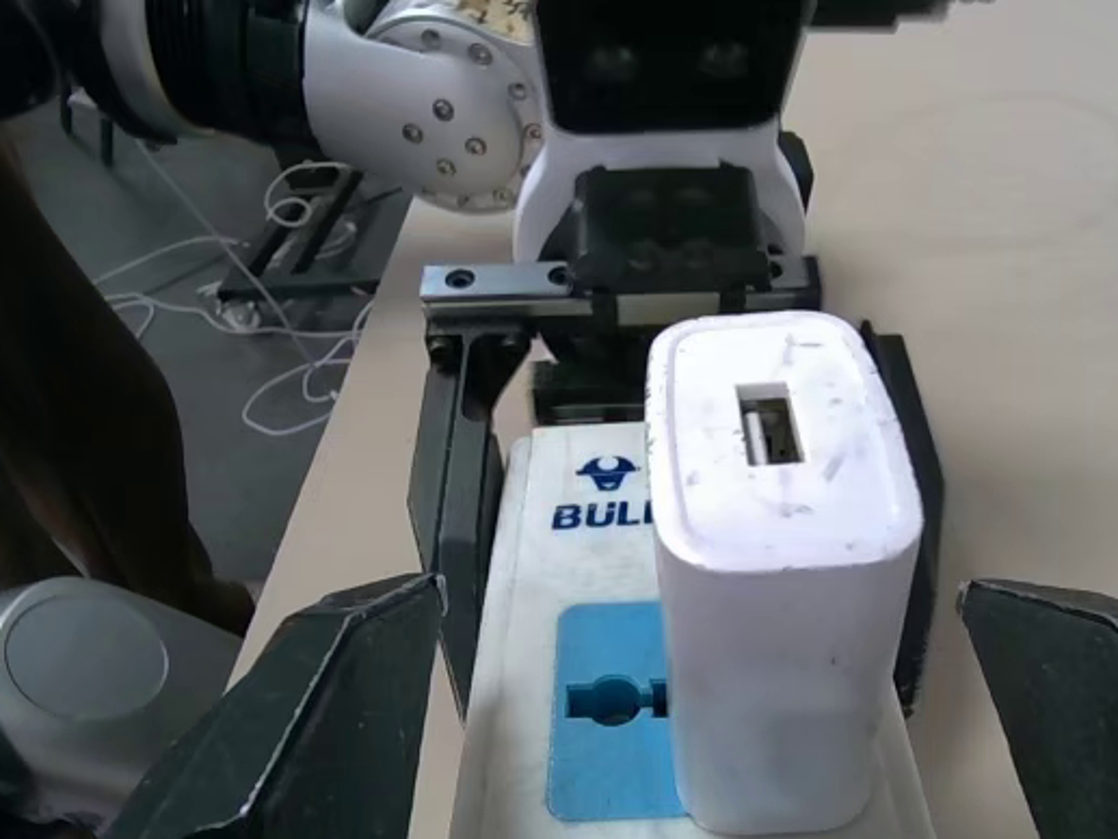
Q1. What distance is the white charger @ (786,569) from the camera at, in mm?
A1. It's 77mm away.

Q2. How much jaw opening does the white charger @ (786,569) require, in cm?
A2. 2.4cm, roughly.

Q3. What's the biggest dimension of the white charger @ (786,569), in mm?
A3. About 59mm, I think.

